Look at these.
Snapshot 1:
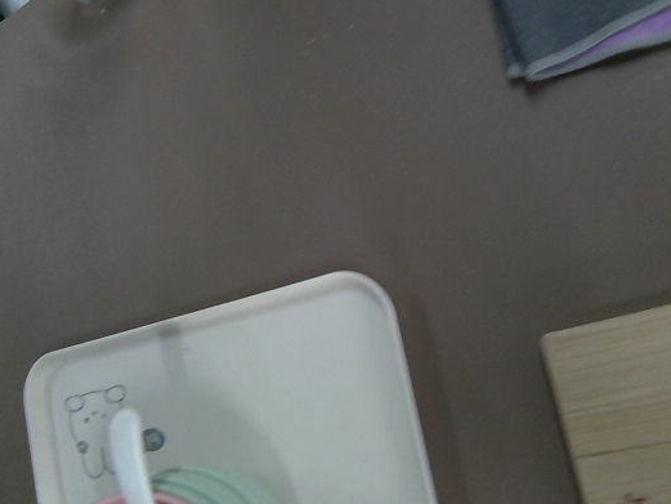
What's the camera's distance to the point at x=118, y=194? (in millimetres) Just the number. 454
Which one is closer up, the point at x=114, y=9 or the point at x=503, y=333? point at x=503, y=333
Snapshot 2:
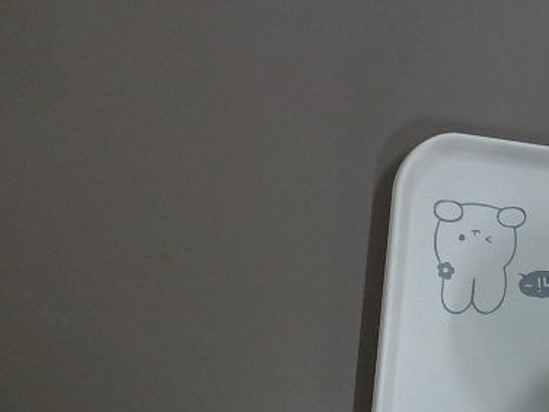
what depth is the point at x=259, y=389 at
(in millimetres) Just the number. 348
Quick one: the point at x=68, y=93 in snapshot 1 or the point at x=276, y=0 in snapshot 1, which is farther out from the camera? point at x=68, y=93 in snapshot 1
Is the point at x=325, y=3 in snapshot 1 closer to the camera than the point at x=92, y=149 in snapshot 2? nope
